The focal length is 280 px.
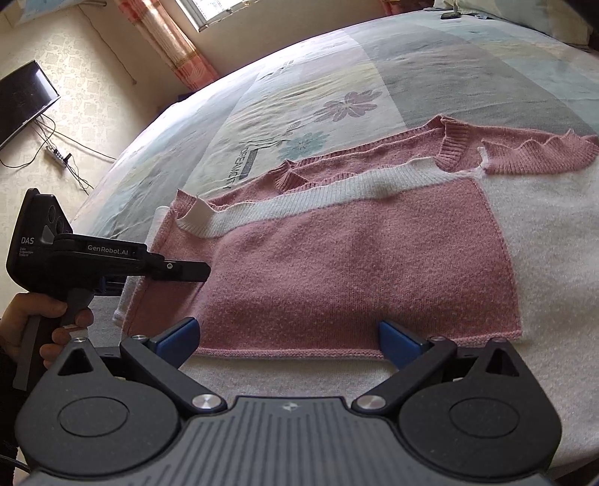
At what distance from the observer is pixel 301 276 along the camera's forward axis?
7.03 inches

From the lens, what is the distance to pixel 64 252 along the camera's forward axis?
0.159m

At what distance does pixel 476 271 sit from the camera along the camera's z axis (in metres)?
0.126

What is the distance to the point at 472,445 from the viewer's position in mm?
36

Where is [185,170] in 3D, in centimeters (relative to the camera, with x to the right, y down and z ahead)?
(-19.5, -15.8, 47.2)

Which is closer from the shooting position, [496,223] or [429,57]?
[496,223]

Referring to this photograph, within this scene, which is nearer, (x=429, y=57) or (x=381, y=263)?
(x=381, y=263)

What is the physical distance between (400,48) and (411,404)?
2.202ft

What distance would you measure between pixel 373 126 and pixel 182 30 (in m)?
2.669

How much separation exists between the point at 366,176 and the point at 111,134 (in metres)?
2.285

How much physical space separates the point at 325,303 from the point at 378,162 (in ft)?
0.536

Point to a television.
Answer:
[23,101]

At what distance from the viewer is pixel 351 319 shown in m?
0.147

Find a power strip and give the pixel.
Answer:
(56,153)

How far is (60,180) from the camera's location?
129.5 centimetres

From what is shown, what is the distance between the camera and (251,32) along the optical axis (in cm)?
182.5

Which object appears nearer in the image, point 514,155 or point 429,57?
point 514,155

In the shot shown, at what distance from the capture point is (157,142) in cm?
80.2

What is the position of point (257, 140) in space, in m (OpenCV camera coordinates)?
(-0.052, -0.183, 0.413)
